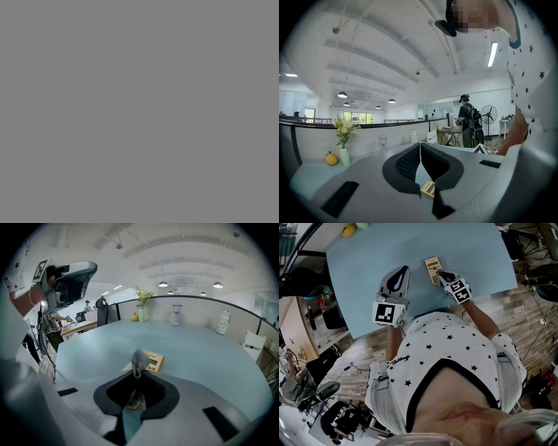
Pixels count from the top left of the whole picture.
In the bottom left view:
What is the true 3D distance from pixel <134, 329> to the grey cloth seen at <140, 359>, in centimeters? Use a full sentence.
Taking depth into account, pixel <134, 329> and the grey cloth seen at <140, 359> are 40.3 cm apart.
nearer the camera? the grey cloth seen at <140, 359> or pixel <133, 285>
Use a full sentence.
Between pixel <133, 285> and the grey cloth seen at <140, 359>, the nearer to the camera turns out to be the grey cloth seen at <140, 359>.
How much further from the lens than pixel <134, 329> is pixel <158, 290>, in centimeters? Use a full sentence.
Compared with pixel <134, 329>, pixel <158, 290> is farther from the lens by 442.5 cm.
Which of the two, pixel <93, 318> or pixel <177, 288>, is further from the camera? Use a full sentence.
Of pixel <93, 318> and pixel <177, 288>, the one with the larger depth is pixel <177, 288>.
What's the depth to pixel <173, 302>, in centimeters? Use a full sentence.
Pixel <173, 302> lies at roughly 52.2 cm from the camera.
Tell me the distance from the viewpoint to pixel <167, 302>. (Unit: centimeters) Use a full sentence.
Along the camera's viewing axis, pixel <167, 302> is 55.1 cm out.
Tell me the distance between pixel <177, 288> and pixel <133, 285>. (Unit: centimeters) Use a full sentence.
The distance of pixel <177, 288> from pixel <133, 285> is about 397.2 cm.
